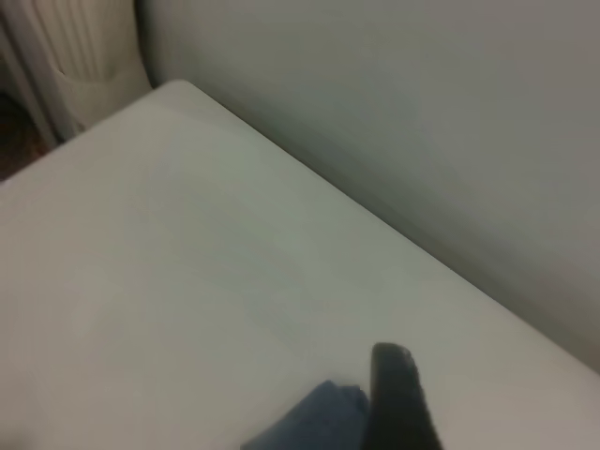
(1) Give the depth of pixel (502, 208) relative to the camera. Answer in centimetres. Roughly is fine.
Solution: Approximately 71 centimetres.
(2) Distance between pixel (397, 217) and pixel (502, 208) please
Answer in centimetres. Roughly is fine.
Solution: Approximately 20 centimetres.
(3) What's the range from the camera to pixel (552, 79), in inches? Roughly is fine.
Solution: Approximately 22 inches.
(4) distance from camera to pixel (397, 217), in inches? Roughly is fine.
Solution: Approximately 35 inches.
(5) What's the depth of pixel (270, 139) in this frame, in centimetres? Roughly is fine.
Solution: Approximately 102 centimetres.
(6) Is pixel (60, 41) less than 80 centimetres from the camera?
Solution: No.
